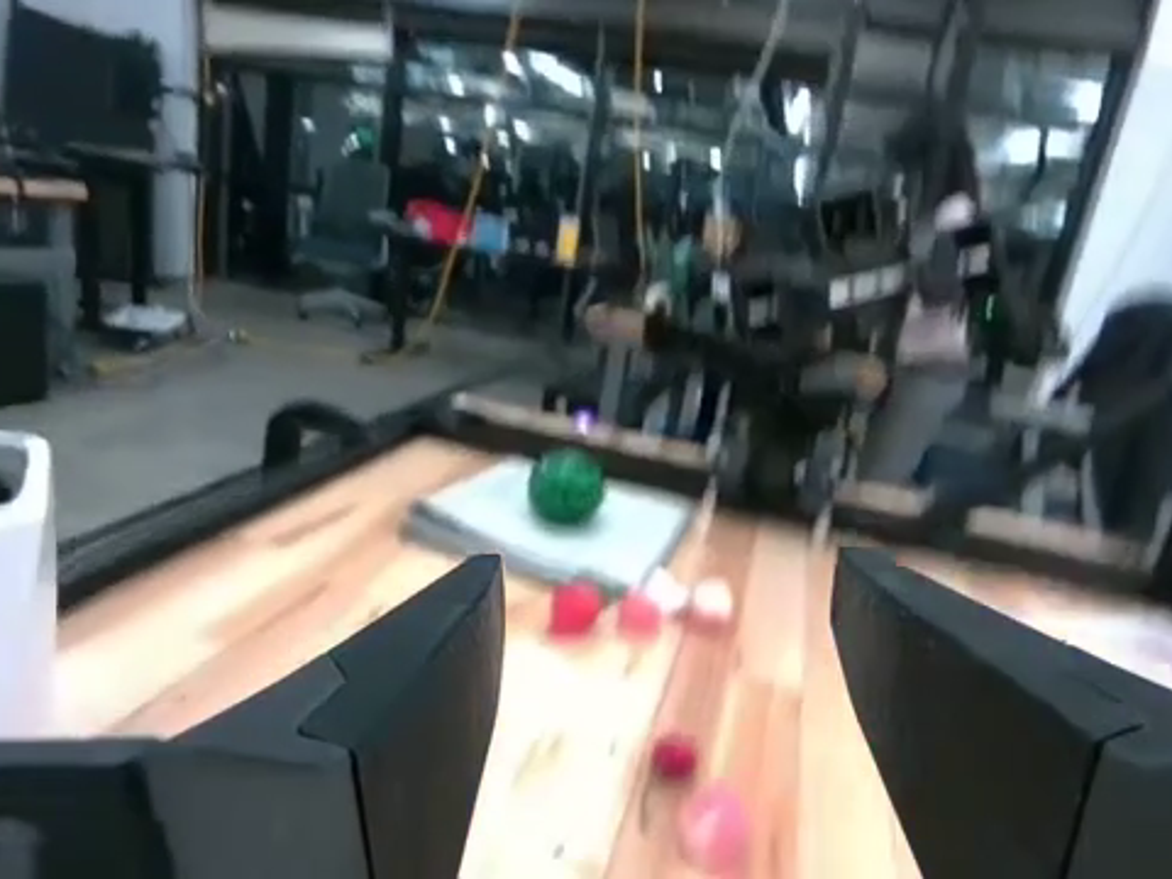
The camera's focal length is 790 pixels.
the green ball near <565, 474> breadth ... 60 millimetres
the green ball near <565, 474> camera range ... 626 millimetres
